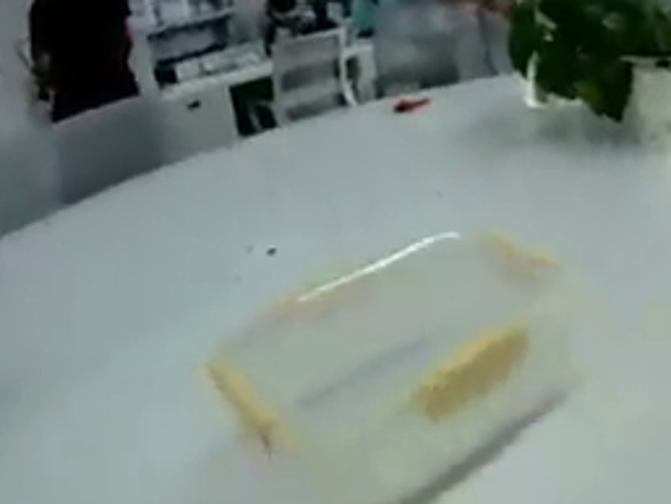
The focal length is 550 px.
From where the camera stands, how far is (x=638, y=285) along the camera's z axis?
0.381m

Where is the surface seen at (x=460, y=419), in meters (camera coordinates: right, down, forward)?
(0.060, 0.081, 0.256)

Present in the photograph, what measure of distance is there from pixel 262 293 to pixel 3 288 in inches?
18.11

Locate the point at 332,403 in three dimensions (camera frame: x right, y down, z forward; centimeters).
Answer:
(-0.3, 9.1, 32.8)

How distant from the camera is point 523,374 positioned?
270 millimetres

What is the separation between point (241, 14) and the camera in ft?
15.019

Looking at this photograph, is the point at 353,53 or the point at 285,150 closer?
the point at 285,150

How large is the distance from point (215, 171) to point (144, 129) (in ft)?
0.853

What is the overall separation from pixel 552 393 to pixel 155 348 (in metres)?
0.310

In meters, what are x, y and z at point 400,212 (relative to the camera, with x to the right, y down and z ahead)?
(0.070, -0.043, 0.598)

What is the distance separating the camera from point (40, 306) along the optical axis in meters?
0.588

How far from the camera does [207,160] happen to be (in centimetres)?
104.4

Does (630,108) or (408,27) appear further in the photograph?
(408,27)

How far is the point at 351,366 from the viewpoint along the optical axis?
0.359m

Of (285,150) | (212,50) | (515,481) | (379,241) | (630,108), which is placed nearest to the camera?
(515,481)

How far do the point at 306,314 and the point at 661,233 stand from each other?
0.347 meters

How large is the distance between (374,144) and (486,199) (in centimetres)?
34.8

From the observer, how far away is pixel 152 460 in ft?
1.030

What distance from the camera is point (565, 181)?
60.9cm

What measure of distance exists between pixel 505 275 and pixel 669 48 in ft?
1.835

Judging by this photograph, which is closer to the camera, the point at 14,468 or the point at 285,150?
the point at 14,468

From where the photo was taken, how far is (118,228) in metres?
0.777

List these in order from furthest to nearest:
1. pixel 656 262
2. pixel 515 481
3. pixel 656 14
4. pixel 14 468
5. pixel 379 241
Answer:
pixel 656 14, pixel 379 241, pixel 656 262, pixel 14 468, pixel 515 481
